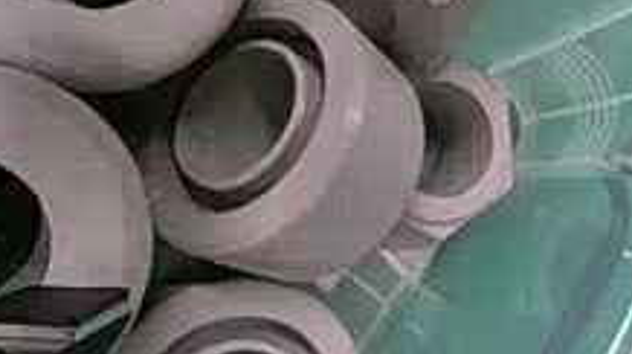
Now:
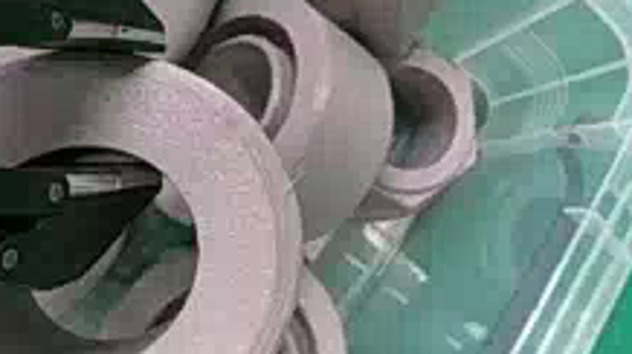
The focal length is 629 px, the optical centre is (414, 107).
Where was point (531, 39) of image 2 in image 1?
[580, 53]
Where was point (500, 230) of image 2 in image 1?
[542, 269]
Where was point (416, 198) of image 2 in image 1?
[447, 229]
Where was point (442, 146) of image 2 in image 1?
[476, 171]
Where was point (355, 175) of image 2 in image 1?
[382, 202]
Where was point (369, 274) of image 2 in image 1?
[389, 308]
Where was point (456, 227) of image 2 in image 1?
[489, 260]
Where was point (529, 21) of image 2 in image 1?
[577, 34]
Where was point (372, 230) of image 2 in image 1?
[393, 257]
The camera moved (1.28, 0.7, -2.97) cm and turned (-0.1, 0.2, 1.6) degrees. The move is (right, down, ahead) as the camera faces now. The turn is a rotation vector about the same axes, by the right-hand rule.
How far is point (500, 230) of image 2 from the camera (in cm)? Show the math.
Match in image 1: (542, 269)
Lens distortion: small
Without the rotation = (542, 269) rotated by (0.1, -0.2, -1.6) degrees = (544, 264)
Parallax in x = 544 - 500 = 44 px
Pixels from centre = 544 - 414 = 130 px
Depth = (focal length * move right - pixels from centre * move ahead) / parallax = (629 * 1.28 - 130 * (-2.97)) / 44 = (805.12 - (-386.1)) / 44 = 1191.22 / 44 = 27.1 cm
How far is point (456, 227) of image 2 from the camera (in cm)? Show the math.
Match in image 1: (489, 260)
Lens distortion: small
Without the rotation = (489, 260) rotated by (0.1, -0.2, -1.6) degrees = (491, 257)
Parallax in x = 491 - 456 = 35 px
Pixels from centre = 491 - 414 = 77 px
Depth = (focal length * move right - pixels from centre * move ahead) / parallax = (629 * 1.28 - 77 * (-2.97)) / 35 = (805.12 - (-228.69)) / 35 = 1033.81 / 35 = 29.5 cm
